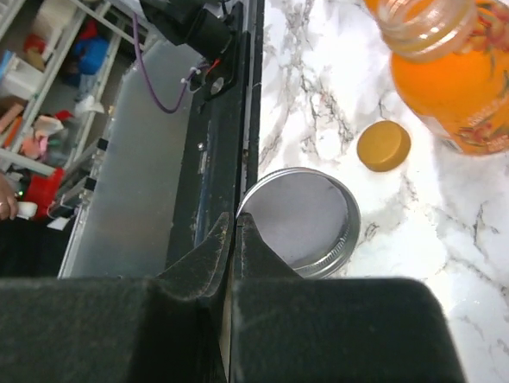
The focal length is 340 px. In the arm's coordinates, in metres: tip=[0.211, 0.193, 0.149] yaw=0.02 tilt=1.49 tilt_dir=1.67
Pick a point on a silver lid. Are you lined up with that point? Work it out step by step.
Silver lid: at (304, 213)
Spot straight below the gripper: (379, 284)
Gap right in the picture ≈ 0.024 m (as if seen from straight overhead; perspective puts the point's pixel left of the landing spot)
Gap up in the picture ≈ 0.002 m
Picture right, in the arm's axes = (cos(yaw), sin(yaw)) = (cos(0.02), sin(0.02)) = (1.000, 0.020)
Picture up, in the arm's axes = (-sin(yaw), cos(yaw)) = (-0.020, 1.000)
Move = gap right × picture right + gap up × picture up = 0.024 × (1.000, 0.020) + 0.002 × (-0.020, 1.000) = (0.024, 0.002) m
New position = tip + move = (0.211, 0.193) + (0.024, 0.002) = (0.235, 0.195) m
Length of the move = √(0.024² + 0.002²) = 0.024 m
Lined up (within 0.02 m)? 0.024 ≥ 0.02, so no
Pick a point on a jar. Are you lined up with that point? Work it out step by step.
Jar: at (456, 41)
Spot straight below the gripper: (379, 284)
Gap right in the picture ≈ 0.102 m
Gap up in the picture ≈ 0.069 m
Picture right, in the arm's axes = (cos(yaw), sin(yaw)) = (cos(0.02), sin(0.02)) = (1.000, 0.020)
Picture up, in the arm's axes = (-sin(yaw), cos(yaw)) = (-0.020, 1.000)
Move = gap right × picture right + gap up × picture up = 0.102 × (1.000, 0.020) + 0.069 × (-0.020, 1.000) = (0.101, 0.071) m
New position = tip + move = (0.211, 0.193) + (0.101, 0.071) = (0.312, 0.264) m
Length of the move = √(0.101² + 0.071²) = 0.123 m
Lined up (within 0.02 m)? 0.123 ≥ 0.02, so no
